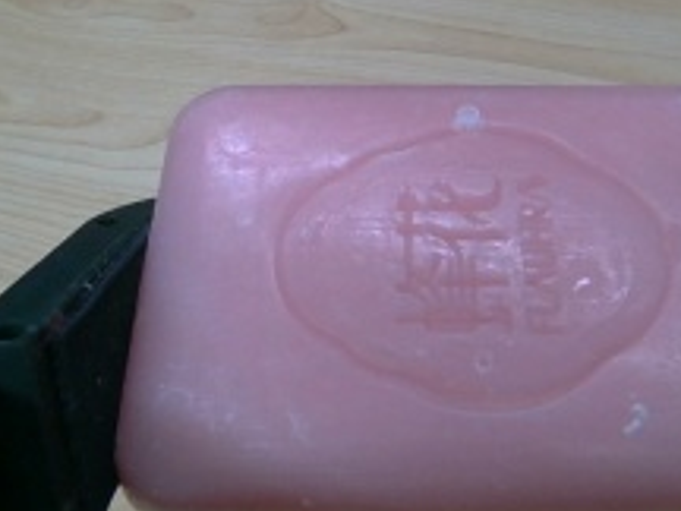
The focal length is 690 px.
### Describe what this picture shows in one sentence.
A pink bar of soap with an embossed emblem sits in front of a light wood-grain surface, with a dark gripper finger at the left edge.

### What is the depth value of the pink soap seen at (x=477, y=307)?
approx. 71 mm

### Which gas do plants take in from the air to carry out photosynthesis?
Plants take in carbon dioxide for photosynthesis.

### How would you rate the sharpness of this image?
Soft and slightly blurry

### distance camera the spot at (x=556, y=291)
approx. 71 mm

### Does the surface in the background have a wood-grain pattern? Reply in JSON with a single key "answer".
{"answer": "yes"}

